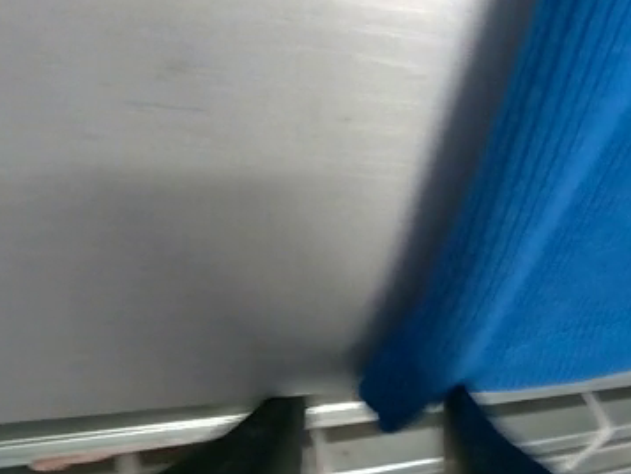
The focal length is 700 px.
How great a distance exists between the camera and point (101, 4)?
0.065 meters

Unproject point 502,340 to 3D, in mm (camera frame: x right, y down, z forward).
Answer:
(33, 18, 119)

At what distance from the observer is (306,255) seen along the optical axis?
0.325ft

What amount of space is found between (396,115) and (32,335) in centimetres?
5.6

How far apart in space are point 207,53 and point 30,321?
0.045 meters

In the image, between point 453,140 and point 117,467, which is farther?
point 117,467

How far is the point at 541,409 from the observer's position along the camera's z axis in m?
0.209

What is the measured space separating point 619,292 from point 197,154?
8.2 cm

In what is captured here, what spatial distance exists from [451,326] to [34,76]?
0.222ft

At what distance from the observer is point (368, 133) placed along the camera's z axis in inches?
3.35

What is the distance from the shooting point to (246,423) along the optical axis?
0.112 metres

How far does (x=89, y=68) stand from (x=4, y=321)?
1.57 inches

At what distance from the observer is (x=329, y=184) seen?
90 mm

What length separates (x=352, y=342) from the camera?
0.397ft

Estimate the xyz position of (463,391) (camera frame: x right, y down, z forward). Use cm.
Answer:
(2.7, 2.8, 12.4)

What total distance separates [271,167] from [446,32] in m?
0.025

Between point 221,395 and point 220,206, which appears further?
point 221,395

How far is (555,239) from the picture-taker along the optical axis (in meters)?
0.103

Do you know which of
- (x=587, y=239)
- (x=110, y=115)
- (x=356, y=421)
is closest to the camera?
(x=110, y=115)

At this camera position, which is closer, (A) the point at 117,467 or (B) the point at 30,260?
(B) the point at 30,260

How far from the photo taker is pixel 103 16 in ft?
0.218

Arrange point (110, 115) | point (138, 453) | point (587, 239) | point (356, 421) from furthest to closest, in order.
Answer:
1. point (356, 421)
2. point (138, 453)
3. point (587, 239)
4. point (110, 115)

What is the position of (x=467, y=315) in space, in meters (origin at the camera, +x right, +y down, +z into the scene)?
(0.024, 0.012, 0.106)
